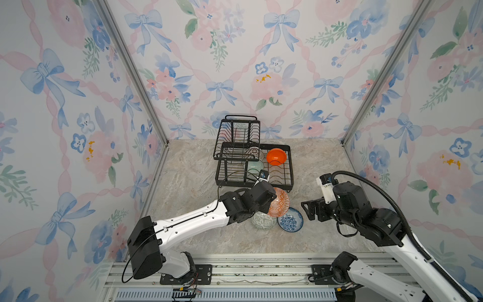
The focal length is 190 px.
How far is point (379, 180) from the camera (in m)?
0.956
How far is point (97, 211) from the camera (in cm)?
67.3
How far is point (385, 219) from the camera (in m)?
0.447
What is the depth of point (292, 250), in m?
0.817
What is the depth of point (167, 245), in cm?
42.1
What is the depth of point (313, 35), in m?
0.813
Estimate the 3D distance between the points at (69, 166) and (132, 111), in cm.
44.2
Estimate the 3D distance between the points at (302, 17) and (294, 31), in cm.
5.3
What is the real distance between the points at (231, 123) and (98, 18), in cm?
66.1
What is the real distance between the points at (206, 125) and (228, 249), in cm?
72.2
